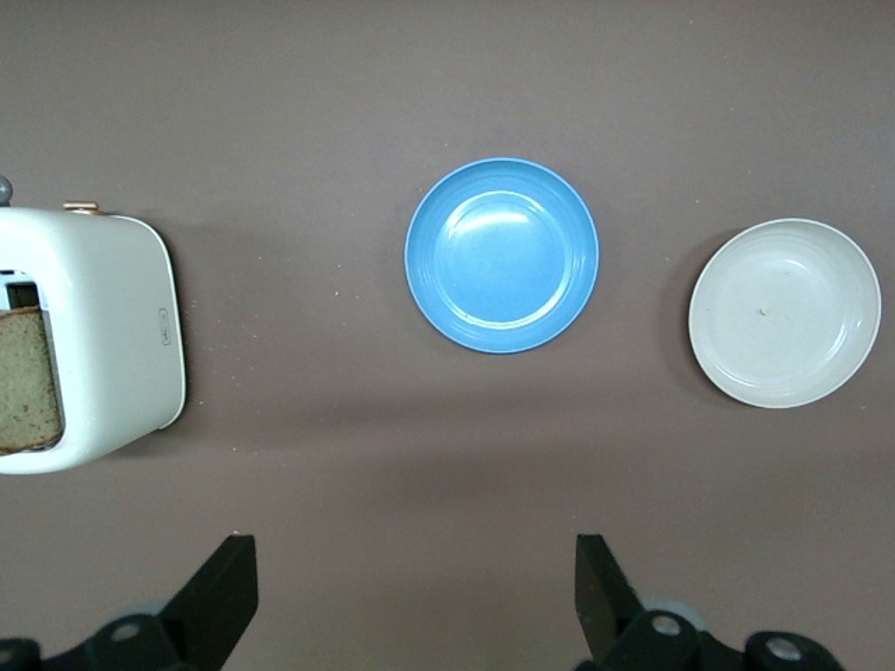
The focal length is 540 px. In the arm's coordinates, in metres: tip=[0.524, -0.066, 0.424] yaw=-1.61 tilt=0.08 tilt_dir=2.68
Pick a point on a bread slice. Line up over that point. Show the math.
Bread slice: at (30, 408)
Where the gripper would land: (456, 336)
Error right in the image ≈ -0.332 m
Error up in the image ≈ -0.027 m
Image right, in the arm's axes = (cos(yaw), sin(yaw)) = (cos(-1.61), sin(-1.61)) = (-0.039, -0.999)
Image up, in the arm's axes = (-sin(yaw), cos(yaw)) = (0.999, -0.039)
Move = error right · image right + error up · image up = -0.332 · (-0.039, -0.999) + (-0.027) · (0.999, -0.039) = (-0.014, 0.333) m
New position = tip + move = (0.524, -0.066) + (-0.014, 0.333) = (0.510, 0.267) m
Distance to move = √((-0.014)² + 0.333²) = 0.333 m
Lined up before moving (within 0.02 m)? 0.333 ≥ 0.02, so no
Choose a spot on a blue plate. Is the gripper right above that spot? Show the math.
Blue plate: at (501, 252)
Where the gripper would land: (456, 336)
Error right in the image ≈ 0.049 m
Error up in the image ≈ 0.087 m
Image right, in the arm's axes = (cos(yaw), sin(yaw)) = (cos(-1.61), sin(-1.61)) = (-0.039, -0.999)
Image up, in the arm's axes = (-sin(yaw), cos(yaw)) = (0.999, -0.039)
Move = error right · image right + error up · image up = 0.049 · (-0.039, -0.999) + 0.087 · (0.999, -0.039) = (0.085, -0.052) m
New position = tip + move = (0.524, -0.066) + (0.085, -0.052) = (0.609, -0.118) m
Distance to move = √(0.085² + (-0.052)²) = 0.100 m
Lined up (within 0.02 m)? 0.100 ≥ 0.02, so no
